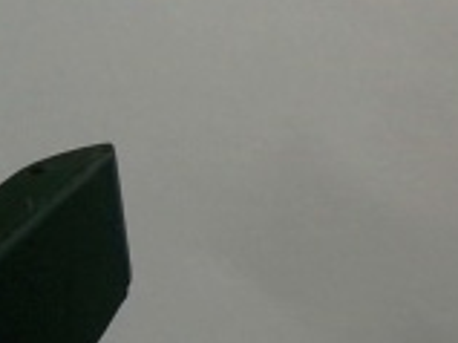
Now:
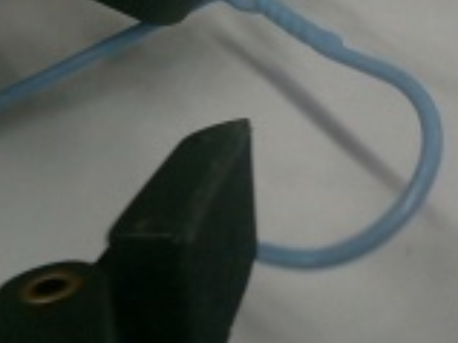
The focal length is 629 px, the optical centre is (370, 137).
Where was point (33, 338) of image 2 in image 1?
on the gripper
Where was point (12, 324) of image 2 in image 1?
on the gripper
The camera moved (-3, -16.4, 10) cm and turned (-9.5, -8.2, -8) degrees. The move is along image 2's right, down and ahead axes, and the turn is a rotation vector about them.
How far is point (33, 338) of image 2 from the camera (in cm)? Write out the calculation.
Same point in image 1: it moves with the camera, so can't triangulate
Depth: about 5.7 cm
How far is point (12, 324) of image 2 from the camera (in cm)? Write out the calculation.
Same point in image 1: it moves with the camera, so can't triangulate
Depth: about 5.8 cm
